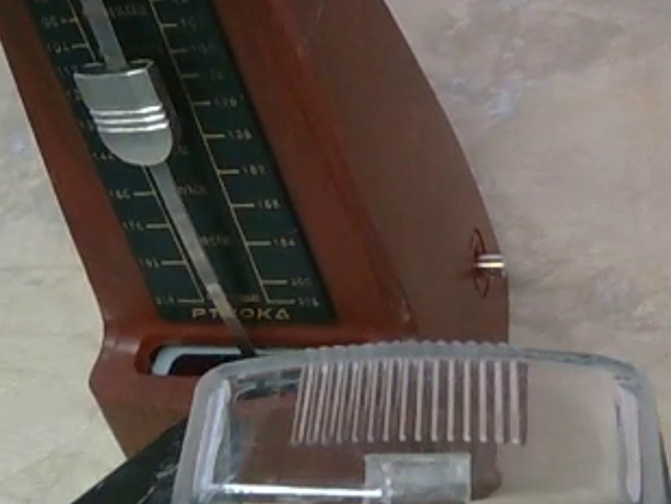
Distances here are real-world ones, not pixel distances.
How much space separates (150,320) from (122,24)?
0.076 m

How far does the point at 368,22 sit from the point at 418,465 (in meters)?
0.127

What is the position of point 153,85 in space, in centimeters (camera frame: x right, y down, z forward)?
(-3.1, -2.9, 15.2)

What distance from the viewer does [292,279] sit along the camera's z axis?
0.179 m

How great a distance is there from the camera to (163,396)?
0.199m

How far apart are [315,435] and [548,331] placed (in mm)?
194

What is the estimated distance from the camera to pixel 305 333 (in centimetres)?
18.8

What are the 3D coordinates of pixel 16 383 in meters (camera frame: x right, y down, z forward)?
(-0.106, 0.043, 0.307)

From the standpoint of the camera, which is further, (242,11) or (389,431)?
(242,11)

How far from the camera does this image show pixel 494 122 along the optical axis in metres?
0.328

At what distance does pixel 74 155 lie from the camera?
0.580 ft

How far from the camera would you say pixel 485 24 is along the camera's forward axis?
14.66 inches

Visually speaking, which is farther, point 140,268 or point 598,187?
point 598,187

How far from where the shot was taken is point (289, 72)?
153 mm

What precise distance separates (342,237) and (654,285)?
133 mm

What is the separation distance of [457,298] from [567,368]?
13.4cm

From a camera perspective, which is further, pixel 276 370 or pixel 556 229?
pixel 556 229

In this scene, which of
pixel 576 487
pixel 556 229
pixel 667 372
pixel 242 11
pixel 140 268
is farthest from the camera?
pixel 556 229

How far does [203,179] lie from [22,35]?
0.135 feet

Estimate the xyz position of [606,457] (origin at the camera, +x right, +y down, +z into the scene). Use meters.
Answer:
(0.023, 0.018, 0.073)

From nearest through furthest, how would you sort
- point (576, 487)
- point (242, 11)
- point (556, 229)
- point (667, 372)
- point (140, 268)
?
point (576, 487), point (242, 11), point (140, 268), point (667, 372), point (556, 229)

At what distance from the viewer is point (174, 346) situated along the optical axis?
205mm

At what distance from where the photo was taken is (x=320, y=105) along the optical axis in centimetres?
15.7
